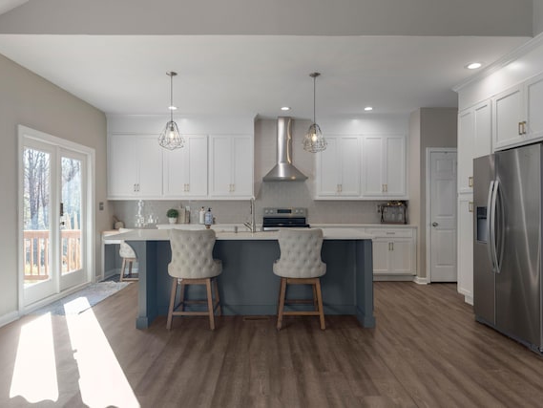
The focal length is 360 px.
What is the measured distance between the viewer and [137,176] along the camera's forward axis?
586 centimetres

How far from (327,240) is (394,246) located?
2.27 meters

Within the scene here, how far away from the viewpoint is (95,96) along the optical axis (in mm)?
4864

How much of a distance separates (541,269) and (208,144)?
4642mm

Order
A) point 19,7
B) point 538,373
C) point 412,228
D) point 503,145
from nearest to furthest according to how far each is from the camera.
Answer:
point 538,373 < point 19,7 < point 503,145 < point 412,228

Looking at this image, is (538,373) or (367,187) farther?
(367,187)

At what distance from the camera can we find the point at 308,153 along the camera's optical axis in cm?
616

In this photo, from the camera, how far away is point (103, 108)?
5482mm

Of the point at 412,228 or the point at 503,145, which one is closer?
the point at 503,145

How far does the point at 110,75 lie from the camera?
3980 mm

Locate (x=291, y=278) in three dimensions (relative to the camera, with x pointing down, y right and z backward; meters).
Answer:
(0.72, 0.19, -3.43)

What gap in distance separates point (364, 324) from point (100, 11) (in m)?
3.74

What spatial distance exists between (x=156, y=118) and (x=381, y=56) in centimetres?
377

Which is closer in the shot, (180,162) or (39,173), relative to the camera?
(39,173)

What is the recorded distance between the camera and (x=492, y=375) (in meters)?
2.56

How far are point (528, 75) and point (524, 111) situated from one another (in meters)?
0.32

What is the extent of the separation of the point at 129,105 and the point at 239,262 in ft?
10.2

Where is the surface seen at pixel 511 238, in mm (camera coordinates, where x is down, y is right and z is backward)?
(294, 2058, -3094)

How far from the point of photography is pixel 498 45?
10.9ft

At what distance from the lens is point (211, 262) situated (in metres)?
3.39

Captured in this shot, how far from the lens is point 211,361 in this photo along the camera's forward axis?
2725 millimetres

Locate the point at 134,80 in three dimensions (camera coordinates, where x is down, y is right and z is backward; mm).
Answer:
(-1450, -1619, -4175)

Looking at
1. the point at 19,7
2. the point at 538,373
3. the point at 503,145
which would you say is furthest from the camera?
the point at 503,145
